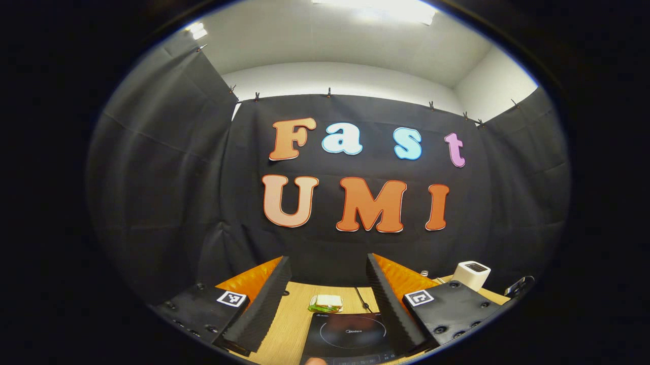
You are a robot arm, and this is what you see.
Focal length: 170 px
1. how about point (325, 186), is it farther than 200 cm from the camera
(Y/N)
N
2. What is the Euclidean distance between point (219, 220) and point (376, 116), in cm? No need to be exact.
Approx. 119 cm
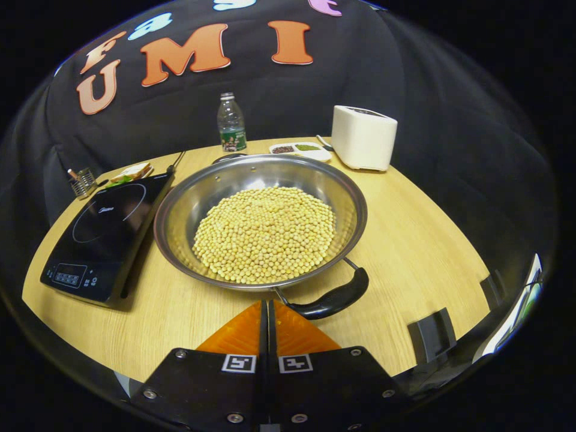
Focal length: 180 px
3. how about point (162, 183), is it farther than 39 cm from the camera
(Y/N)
N
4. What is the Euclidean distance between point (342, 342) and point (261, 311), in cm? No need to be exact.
Approx. 10 cm
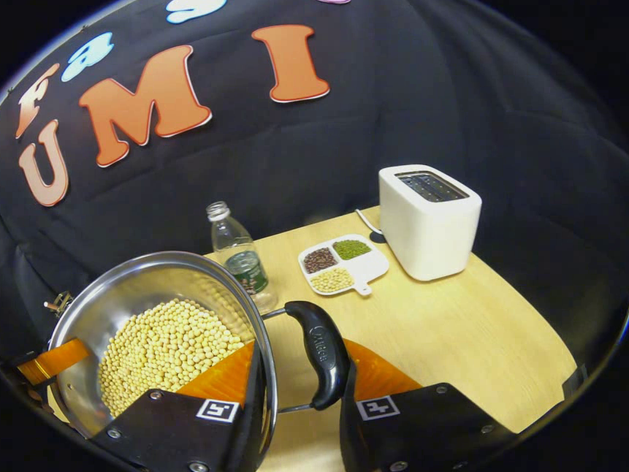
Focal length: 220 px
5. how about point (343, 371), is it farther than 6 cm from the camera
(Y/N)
Y
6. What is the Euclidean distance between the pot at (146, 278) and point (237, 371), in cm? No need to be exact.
Approx. 18 cm
